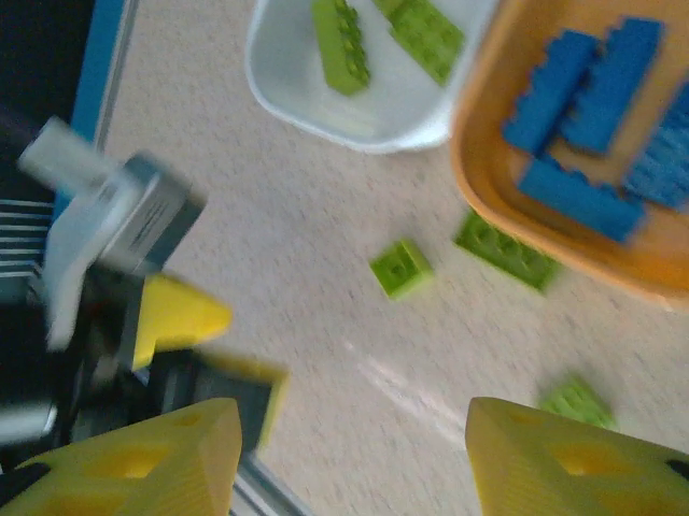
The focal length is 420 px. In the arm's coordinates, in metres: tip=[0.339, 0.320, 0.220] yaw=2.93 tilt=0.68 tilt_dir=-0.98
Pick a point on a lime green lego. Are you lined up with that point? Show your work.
Lime green lego: pixel (342, 56)
Where the gripper would land if lowered vertically: (512, 312)
Gap right in the image ≈ -0.106 m
Gap up in the image ≈ 0.179 m
Image right, in the arm's axes = (cos(yaw), sin(yaw)) = (cos(2.93), sin(2.93)) = (-0.978, 0.210)
Image up, in the arm's axes = (-sin(yaw), cos(yaw)) = (-0.210, -0.978)
Move = gap right × image right + gap up × image up = -0.106 × (-0.978, 0.210) + 0.179 × (-0.210, -0.978) = (0.066, -0.197) m
Target = tip + move = (0.339, 0.320) + (0.066, -0.197) = (0.405, 0.123) m
Length of the move = √(0.066² + (-0.197)²) = 0.208 m
Lined up (within 0.02 m)? 0.208 ≥ 0.02, so no
